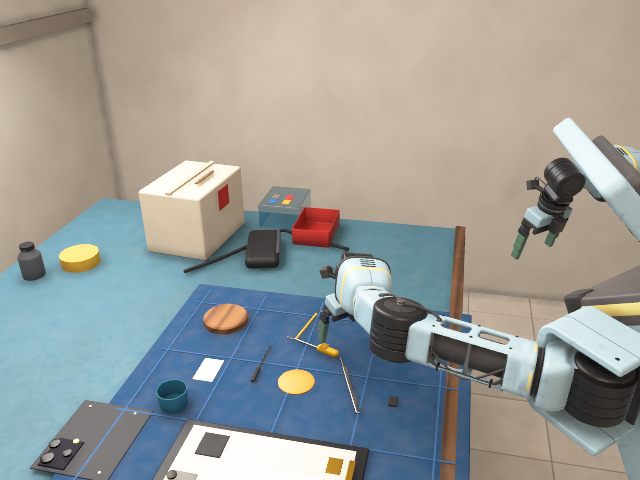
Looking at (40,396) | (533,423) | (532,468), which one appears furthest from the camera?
(533,423)

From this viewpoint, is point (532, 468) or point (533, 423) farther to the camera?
point (533, 423)

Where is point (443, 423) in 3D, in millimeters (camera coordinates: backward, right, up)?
(-1309, 266, -395)

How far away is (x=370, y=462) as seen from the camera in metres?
1.217

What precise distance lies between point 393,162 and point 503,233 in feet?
2.100

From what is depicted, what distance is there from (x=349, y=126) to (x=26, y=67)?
1424 mm

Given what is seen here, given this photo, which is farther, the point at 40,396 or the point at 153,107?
the point at 153,107

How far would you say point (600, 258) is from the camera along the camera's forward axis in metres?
2.912

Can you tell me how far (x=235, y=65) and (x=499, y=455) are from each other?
203.3 cm

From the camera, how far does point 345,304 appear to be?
1.225 m

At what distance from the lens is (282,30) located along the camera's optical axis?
275.6cm

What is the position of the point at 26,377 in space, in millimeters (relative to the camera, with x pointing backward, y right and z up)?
(-1472, -710, -333)

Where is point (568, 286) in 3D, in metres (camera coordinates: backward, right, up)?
(-3.015, 1.231, -0.230)

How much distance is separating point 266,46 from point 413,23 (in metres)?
0.677

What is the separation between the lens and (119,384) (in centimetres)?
144.5

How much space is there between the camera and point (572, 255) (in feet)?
9.636

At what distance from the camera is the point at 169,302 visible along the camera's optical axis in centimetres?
175.6

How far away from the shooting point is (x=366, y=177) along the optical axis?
2.991 metres

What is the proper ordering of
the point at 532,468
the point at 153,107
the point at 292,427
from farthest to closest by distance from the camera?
the point at 153,107, the point at 532,468, the point at 292,427

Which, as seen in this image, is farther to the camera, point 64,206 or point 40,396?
point 64,206

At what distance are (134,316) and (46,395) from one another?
1.113 ft

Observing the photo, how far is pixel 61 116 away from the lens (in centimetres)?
280.7

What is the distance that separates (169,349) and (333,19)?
174.9 cm
